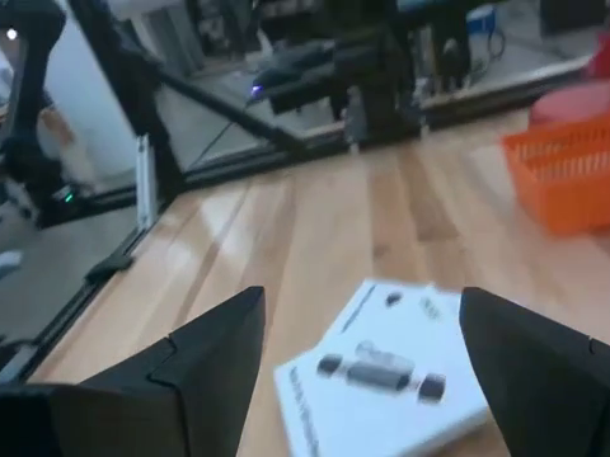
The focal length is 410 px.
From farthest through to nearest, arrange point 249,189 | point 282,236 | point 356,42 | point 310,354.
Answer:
point 249,189 > point 356,42 > point 282,236 > point 310,354

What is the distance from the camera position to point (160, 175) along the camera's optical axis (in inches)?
26.50

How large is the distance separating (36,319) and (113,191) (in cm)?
33.8

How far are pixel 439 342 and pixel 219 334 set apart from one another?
0.183m

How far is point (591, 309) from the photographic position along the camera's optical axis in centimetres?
25.7

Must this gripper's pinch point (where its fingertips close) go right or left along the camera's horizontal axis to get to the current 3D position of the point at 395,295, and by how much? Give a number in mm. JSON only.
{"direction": "right", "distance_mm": 50}

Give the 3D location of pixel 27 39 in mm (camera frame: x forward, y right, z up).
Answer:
(633, -412, 280)

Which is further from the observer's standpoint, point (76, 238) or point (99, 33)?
point (76, 238)

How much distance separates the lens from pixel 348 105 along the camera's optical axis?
60.9 cm

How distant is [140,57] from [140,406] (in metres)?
0.654

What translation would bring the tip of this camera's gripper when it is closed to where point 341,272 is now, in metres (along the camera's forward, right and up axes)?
(0.266, 0.017, -0.021)

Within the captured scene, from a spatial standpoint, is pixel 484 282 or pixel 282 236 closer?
pixel 484 282

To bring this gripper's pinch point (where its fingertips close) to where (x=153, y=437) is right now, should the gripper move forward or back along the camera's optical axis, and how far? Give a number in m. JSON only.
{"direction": "back", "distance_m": 0.056}

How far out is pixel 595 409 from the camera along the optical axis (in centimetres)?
5.9

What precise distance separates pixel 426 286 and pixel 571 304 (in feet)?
0.330

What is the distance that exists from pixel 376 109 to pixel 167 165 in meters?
0.342

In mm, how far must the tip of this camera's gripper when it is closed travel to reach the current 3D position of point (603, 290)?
244

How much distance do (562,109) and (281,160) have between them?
0.386 meters

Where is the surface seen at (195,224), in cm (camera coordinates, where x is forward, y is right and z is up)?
(56.9, -14.8, 0.6)

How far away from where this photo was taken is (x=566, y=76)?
1.867 feet

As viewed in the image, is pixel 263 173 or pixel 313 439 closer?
pixel 313 439

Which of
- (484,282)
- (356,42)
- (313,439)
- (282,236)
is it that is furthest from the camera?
(356,42)

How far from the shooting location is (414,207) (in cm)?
43.2

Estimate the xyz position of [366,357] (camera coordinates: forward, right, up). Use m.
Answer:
(0.239, 0.036, -0.075)

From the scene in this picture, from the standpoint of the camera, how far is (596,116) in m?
0.369

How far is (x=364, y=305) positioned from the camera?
302mm

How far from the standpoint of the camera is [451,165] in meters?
0.491
